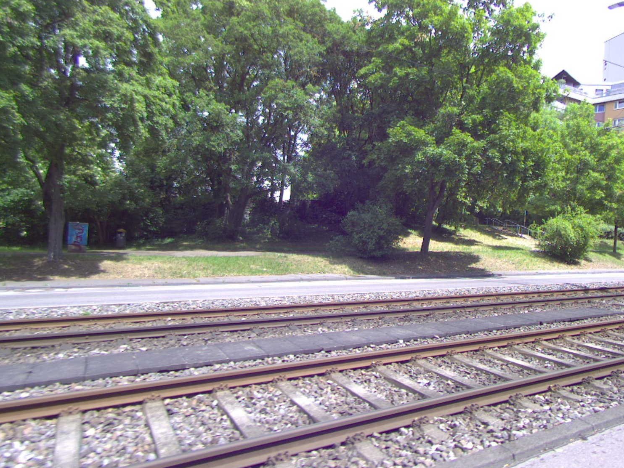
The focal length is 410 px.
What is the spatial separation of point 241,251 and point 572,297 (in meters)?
14.4

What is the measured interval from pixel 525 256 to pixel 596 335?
2165cm

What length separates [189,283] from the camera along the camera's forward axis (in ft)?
42.9

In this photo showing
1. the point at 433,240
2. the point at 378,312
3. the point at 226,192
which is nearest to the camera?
the point at 378,312

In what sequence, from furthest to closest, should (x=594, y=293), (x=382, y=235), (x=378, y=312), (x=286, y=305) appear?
1. (x=382, y=235)
2. (x=594, y=293)
3. (x=286, y=305)
4. (x=378, y=312)

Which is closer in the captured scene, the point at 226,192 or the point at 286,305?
the point at 286,305

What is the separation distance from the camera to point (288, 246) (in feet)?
80.5

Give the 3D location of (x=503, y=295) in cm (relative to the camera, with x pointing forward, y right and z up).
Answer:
(1155, 547, -168)

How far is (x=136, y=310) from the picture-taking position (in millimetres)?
7505

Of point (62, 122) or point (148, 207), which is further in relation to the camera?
point (148, 207)

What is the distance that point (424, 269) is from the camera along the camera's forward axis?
20373 mm

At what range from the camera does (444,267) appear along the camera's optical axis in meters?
21.6

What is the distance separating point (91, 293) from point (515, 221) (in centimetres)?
4426

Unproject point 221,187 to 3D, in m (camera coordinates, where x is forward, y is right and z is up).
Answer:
(27.02, -5.79, 2.87)

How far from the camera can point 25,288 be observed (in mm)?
11160

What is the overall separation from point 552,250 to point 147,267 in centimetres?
2648

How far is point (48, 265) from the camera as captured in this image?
47.1 feet

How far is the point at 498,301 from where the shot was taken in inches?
381

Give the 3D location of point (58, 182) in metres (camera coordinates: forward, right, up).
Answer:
(15.04, -8.86, 1.71)

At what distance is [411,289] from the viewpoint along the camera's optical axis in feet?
36.9

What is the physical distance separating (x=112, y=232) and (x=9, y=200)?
538cm

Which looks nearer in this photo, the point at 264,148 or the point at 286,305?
the point at 286,305

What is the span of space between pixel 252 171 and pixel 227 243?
4497 millimetres
